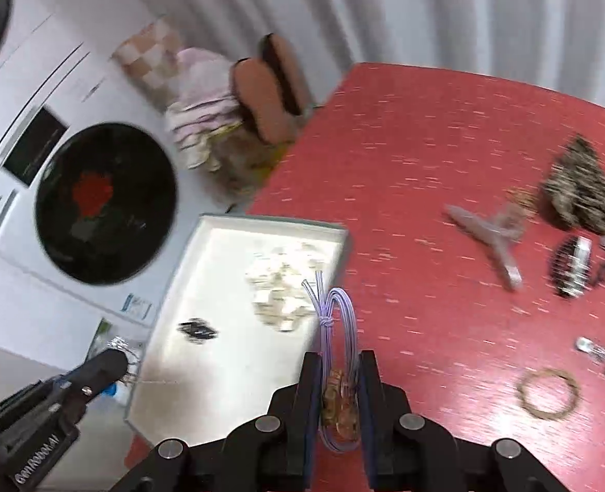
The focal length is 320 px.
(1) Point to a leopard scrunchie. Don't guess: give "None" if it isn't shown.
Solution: (x=577, y=183)
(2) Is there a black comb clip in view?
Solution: yes
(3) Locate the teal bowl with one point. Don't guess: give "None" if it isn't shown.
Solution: None
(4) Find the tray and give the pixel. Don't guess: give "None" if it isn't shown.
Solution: (x=267, y=227)
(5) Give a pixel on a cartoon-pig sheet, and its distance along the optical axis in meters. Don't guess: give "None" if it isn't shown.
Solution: None
